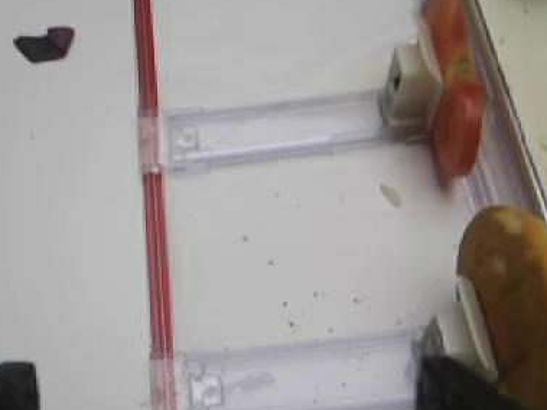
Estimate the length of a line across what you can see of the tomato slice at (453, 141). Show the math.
Physical size ≈ 4.8 cm
Endpoints: (449, 181), (461, 80)
Size in the image = √((461 − 449)² + (181 − 80)²) = 102 px
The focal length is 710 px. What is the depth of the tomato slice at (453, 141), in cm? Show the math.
Depth = focal length × physical size / size in the image = 710 × 4.8 / 102 = 33.4 cm
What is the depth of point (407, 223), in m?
0.356
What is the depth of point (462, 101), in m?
0.320
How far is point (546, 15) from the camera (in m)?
0.405
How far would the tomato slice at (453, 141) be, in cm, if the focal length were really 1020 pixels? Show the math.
Depth = focal length × physical size / size in the image = 1020 × 4.8 / 102 = 48.0 cm
